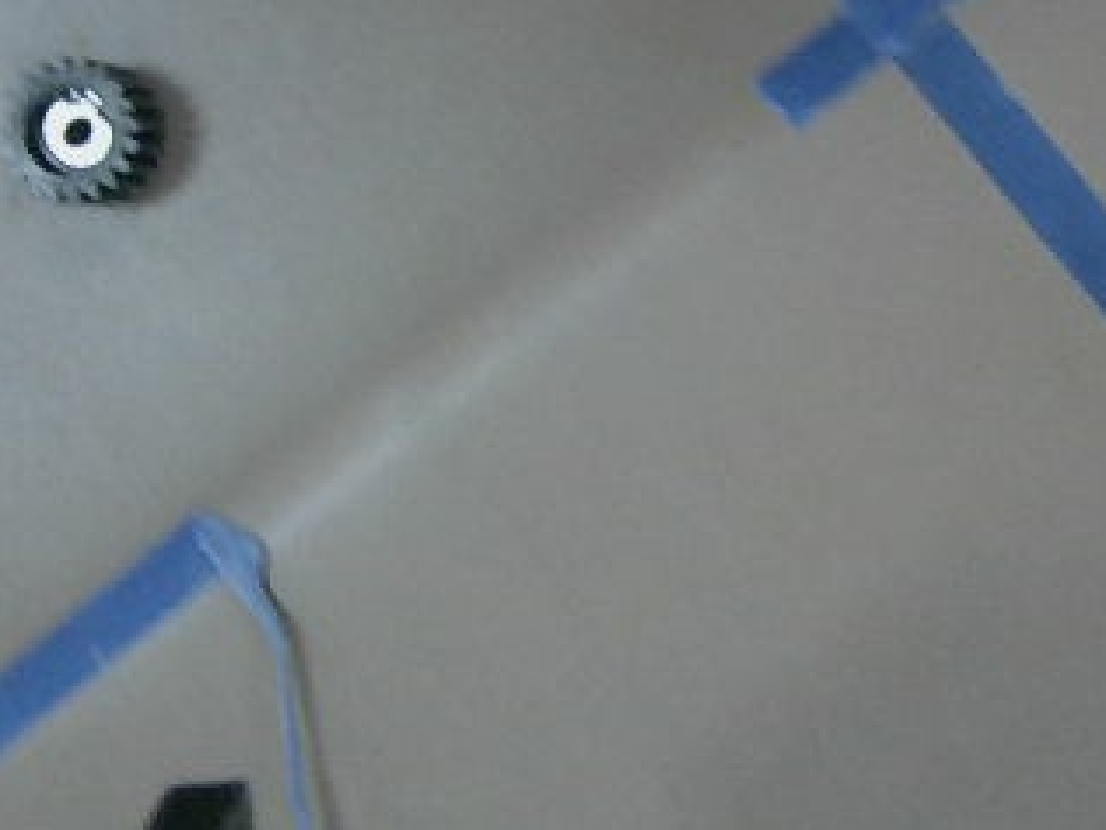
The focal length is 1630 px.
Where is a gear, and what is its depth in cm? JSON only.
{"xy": [89, 127], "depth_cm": 24.6}
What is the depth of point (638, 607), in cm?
24.1
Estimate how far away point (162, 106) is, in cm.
24.6
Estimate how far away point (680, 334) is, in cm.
23.9
